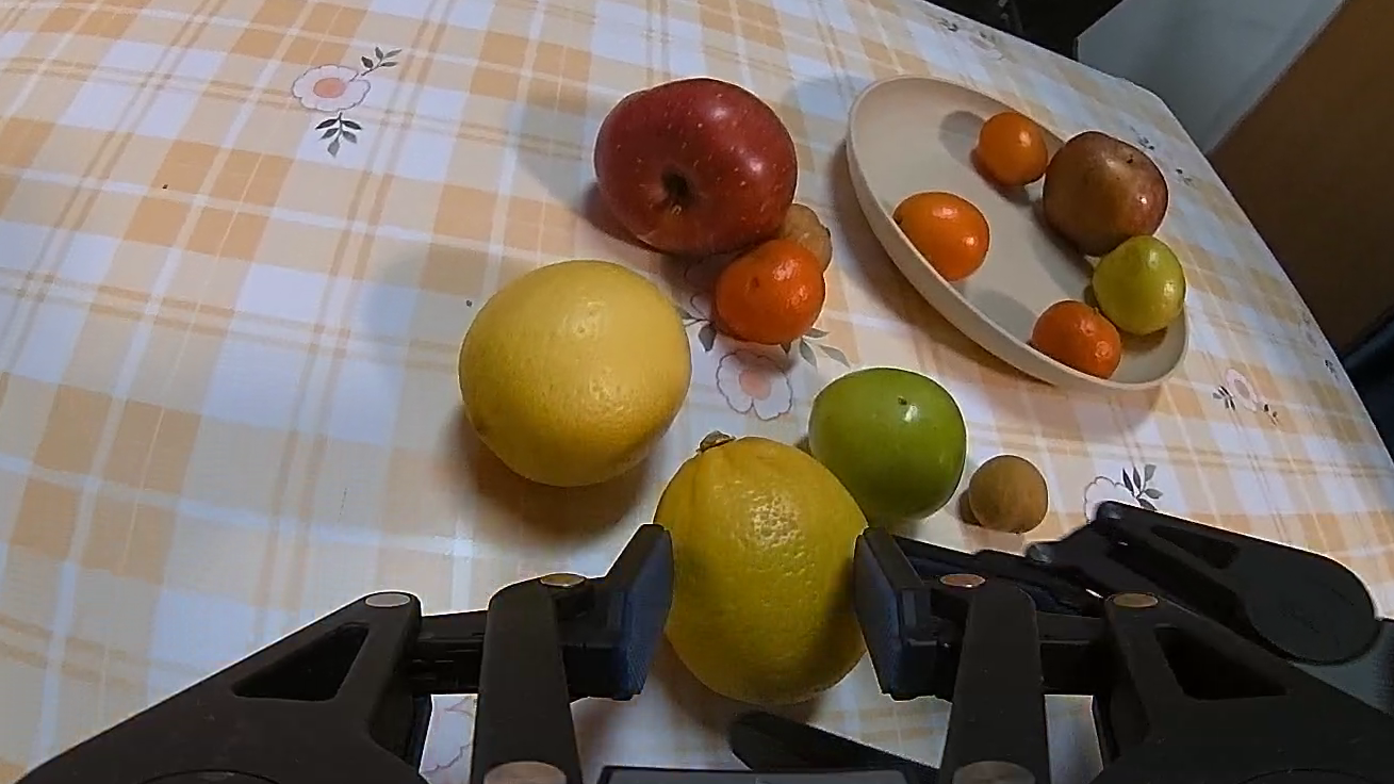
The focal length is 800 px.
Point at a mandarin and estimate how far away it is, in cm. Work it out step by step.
Pixel: (771, 291)
Opposite edges: (714, 291), (824, 291)
Apparent size = 824 - 714 = 110 px
Real size: about 3.6 cm
Depth = focal length * real size / apparent size = 800 * 3.6 / 110 = 26.2 cm
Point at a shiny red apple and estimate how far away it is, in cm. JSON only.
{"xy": [697, 166], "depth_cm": 24.2}
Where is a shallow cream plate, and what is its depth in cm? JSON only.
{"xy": [883, 150], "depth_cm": 35.7}
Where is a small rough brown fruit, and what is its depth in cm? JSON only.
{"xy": [1005, 493], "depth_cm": 24.8}
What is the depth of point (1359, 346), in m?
0.808
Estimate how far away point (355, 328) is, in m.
0.210
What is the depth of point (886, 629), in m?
0.112
